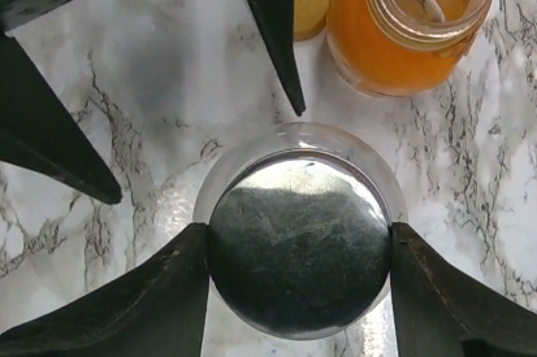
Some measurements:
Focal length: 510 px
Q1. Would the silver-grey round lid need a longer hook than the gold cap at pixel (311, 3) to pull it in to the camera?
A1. no

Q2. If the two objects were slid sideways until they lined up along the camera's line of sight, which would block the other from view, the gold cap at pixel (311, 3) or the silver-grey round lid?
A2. the silver-grey round lid

